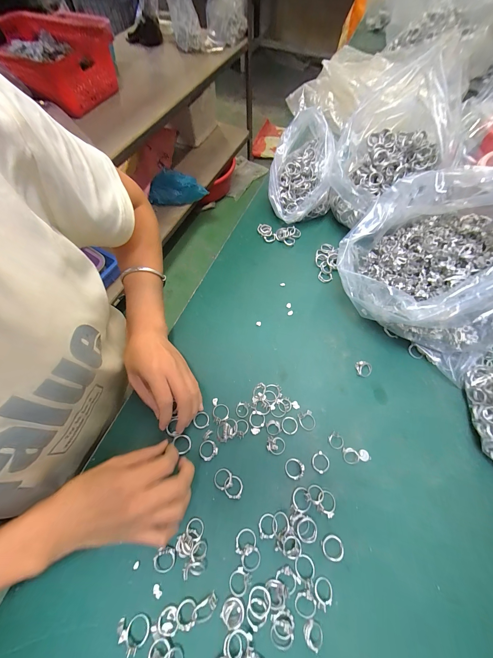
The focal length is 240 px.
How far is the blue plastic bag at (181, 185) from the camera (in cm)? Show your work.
Edges: (149, 190), (208, 191)
Physical span ≈ 29.1 cm
Span in the image = √((208 - 149)² + (191 - 190)²) = 59 px
Distance from the camera = focal length × physical span / span in the image = 240 × 29.1 / 59 = 118.4 cm
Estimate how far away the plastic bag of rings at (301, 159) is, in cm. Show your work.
Edges: (308, 108), (296, 223)
Physical span ≈ 20.4 cm
Span in the image = √((308 - 296)² + (223 - 108)²) = 116 px
Distance from the camera = focal length × physical span / span in the image = 240 × 20.4 / 116 = 42.2 cm
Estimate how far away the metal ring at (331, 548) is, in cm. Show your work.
Edges: (332, 534), (332, 562)
Physical span ≈ 3.0 cm
Span in the image = 562 - 534 = 28 px
Distance from the camera = focal length × physical span / span in the image = 240 × 3.0 / 28 = 25.7 cm
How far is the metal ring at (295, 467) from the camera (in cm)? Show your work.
Edges: (294, 458), (294, 480)
Physical span ≈ 2.6 cm
Span in the image = 480 - 458 = 22 px
Distance from the camera = focal length × physical span / span in the image = 240 × 2.6 / 22 = 28.4 cm
